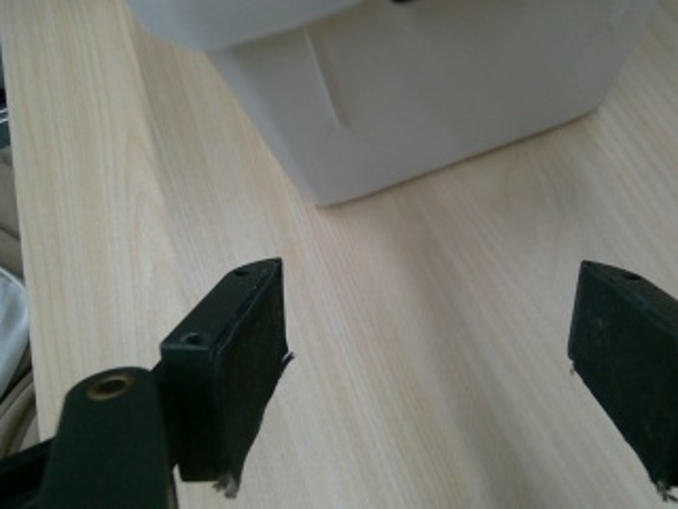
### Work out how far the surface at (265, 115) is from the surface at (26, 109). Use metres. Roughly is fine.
0.22 meters

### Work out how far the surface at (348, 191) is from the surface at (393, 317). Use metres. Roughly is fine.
0.06 meters

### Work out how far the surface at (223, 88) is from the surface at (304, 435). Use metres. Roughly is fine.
0.19 meters

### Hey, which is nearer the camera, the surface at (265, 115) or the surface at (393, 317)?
the surface at (265, 115)

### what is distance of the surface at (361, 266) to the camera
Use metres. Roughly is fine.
0.21 meters

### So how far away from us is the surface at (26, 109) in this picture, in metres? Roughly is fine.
0.29 meters

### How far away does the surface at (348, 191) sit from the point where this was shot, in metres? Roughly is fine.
0.21 meters

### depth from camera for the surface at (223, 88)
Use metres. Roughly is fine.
0.27 meters

